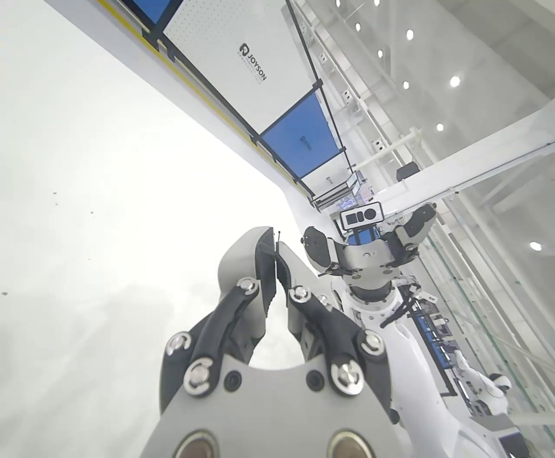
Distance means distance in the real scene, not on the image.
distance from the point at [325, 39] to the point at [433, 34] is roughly 2.58 m
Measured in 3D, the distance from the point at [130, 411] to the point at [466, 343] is 6.11 m.
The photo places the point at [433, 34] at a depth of 2.69 m.
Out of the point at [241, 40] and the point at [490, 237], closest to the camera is the point at [241, 40].
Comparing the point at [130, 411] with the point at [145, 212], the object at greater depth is the point at [145, 212].
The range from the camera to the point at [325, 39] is 4.39 m.
